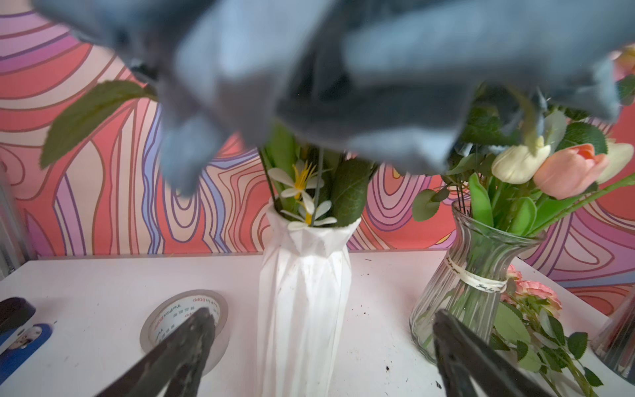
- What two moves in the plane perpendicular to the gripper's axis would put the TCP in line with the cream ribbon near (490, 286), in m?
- To center the cream ribbon near (490, 286) on the tool axis, the gripper moves 0.210 m to the right and 0.127 m down.
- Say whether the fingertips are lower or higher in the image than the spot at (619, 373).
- The fingertips are higher in the image.
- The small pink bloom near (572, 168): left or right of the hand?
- Easy: right.
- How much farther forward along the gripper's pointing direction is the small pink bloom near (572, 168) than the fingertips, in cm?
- About 10.6 cm, forward only.
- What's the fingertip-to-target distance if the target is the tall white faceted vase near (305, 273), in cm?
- The gap is 6.0 cm.
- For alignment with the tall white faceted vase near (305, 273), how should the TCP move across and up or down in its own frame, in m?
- The gripper should go 0.009 m to the left and 0.027 m down.
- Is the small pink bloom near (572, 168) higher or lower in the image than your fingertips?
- In the image, the small pink bloom near (572, 168) appears higher than the fingertips.
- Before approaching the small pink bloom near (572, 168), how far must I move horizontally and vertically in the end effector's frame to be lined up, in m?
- The sideways and vertical offset from the gripper's axis to the small pink bloom near (572, 168) is 0.204 m to the right and 0.025 m up.
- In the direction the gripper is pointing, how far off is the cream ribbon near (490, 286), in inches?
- That'd be 5.2 in.
